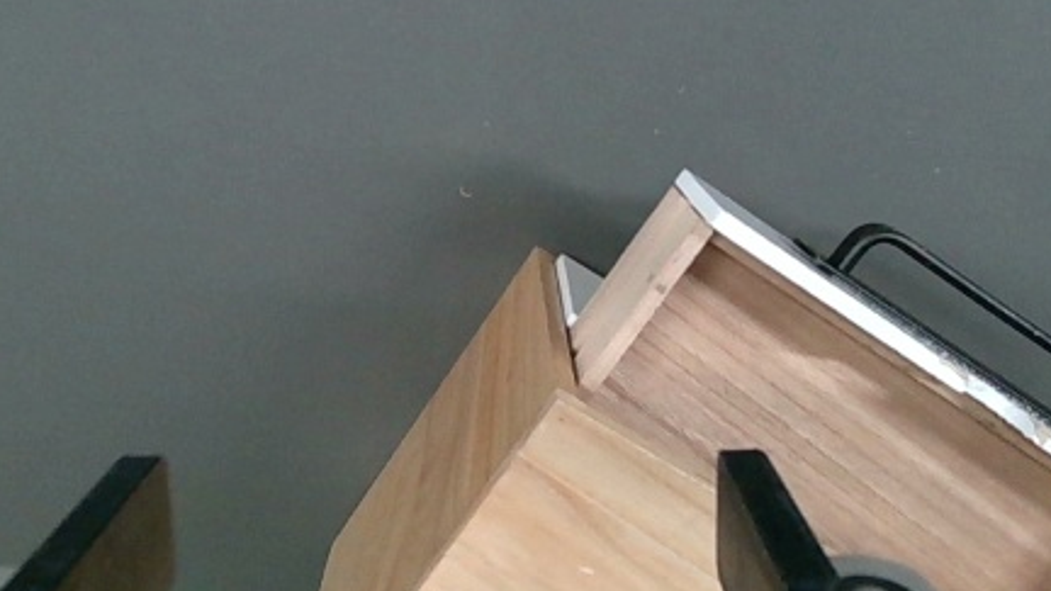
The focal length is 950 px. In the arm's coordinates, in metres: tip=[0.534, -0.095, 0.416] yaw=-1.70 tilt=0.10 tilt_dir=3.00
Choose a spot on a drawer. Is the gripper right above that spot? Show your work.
Drawer: pixel (886, 414)
Going straight down, the gripper lands at: (489, 130)
Gap right in the image ≈ 0.204 m
Gap up in the image ≈ -0.134 m
Image right, in the arm's axes = (cos(yaw), sin(yaw)) = (cos(-1.70), sin(-1.70)) = (-0.129, -0.992)
Image up, in the arm's axes = (-sin(yaw), cos(yaw)) = (0.992, -0.129)
Move = gap right * image right + gap up * image up = 0.204 * (-0.129, -0.992) + (-0.134) * (0.992, -0.129) = (-0.159, -0.185) m
Target = tip + move = (0.534, -0.095) + (-0.159, -0.185) = (0.375, -0.280) m
Length of the move = sqrt((-0.159)^2 + (-0.185)^2) = 0.244 m
Lined up (within 0.02 m)? 0.244 >= 0.02, so no
